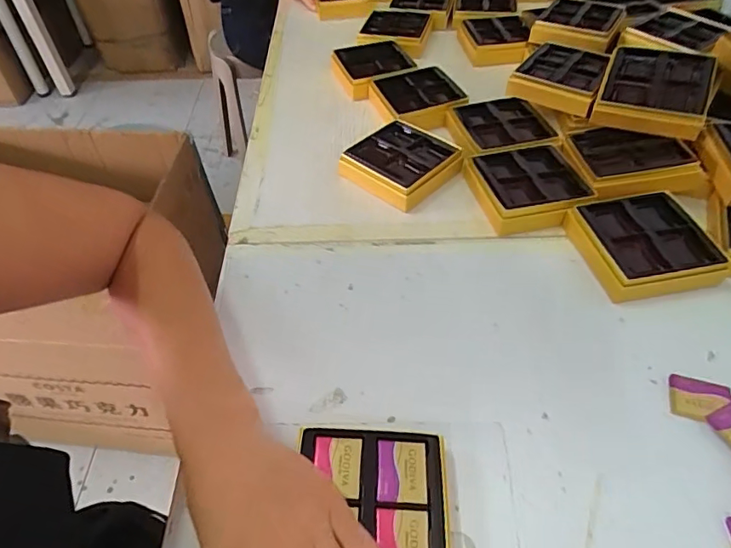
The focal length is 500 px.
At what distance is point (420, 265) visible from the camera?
47.8 cm

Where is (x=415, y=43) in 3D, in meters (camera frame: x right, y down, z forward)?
(0.073, -0.339, 0.746)

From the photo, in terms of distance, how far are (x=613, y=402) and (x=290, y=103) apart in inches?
22.10

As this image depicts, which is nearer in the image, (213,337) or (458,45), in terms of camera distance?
(213,337)

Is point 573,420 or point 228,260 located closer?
point 573,420

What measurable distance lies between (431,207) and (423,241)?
0.168 ft

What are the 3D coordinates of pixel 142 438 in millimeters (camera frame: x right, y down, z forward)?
(-467, 345, 1023)

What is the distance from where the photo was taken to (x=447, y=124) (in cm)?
61.5

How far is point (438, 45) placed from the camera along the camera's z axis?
0.770 meters

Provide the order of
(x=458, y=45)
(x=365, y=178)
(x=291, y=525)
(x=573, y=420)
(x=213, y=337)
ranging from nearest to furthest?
1. (x=291, y=525)
2. (x=213, y=337)
3. (x=573, y=420)
4. (x=365, y=178)
5. (x=458, y=45)

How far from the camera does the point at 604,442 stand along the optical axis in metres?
0.365

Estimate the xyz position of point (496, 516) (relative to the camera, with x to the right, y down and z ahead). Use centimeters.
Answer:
(8.5, 15.8, 33.3)

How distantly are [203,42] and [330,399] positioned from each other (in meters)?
2.422

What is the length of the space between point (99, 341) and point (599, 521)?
70.3cm

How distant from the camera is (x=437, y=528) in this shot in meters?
0.302

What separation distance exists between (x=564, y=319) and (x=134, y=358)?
0.669 m

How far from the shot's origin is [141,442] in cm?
104.1

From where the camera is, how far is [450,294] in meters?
0.451

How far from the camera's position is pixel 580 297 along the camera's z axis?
0.450 metres

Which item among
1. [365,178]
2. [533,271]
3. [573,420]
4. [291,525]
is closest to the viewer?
[291,525]

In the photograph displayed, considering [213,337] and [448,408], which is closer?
[213,337]

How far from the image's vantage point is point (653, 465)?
356mm

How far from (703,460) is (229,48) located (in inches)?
60.45
